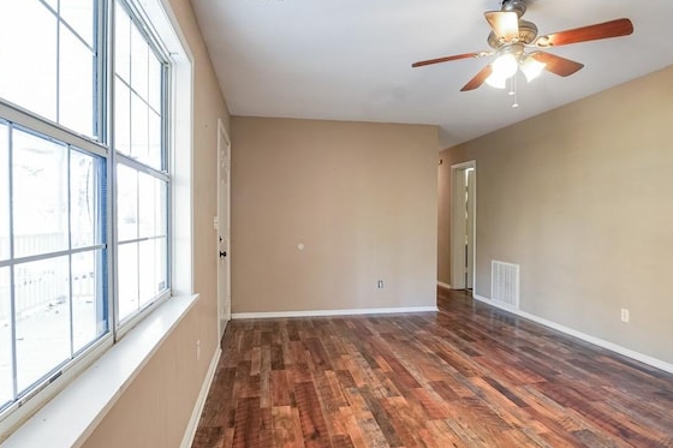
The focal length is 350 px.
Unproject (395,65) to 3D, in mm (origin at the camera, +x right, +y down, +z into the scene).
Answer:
(479, -1285, 2827)

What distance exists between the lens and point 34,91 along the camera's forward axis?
82 centimetres

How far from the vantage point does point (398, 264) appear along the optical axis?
15.7 ft

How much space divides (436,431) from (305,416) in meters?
0.80

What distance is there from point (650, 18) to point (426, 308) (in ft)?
12.0

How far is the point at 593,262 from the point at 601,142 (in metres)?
1.20

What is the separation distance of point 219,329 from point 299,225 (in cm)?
168

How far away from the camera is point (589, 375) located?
290 centimetres

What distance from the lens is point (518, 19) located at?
1882mm

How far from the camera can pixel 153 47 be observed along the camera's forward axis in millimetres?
1721

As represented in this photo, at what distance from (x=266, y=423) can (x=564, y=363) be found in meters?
2.57

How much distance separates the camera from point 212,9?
2056 millimetres

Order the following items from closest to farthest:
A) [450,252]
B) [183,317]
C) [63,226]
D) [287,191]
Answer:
[63,226] < [183,317] < [287,191] < [450,252]

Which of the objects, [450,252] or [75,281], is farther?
[450,252]

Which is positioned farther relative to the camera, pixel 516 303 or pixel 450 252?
pixel 450 252

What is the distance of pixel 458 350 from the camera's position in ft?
11.2

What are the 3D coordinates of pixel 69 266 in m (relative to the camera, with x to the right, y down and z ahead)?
(-0.76, 0.12, 1.00)

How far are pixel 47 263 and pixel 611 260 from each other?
13.9 feet

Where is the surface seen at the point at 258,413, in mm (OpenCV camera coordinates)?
(-497, 1210, 2300)

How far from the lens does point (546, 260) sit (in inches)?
165

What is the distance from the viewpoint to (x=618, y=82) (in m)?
3.22

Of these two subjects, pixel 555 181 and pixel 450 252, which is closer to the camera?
pixel 555 181

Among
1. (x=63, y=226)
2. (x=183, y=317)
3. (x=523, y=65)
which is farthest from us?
(x=523, y=65)
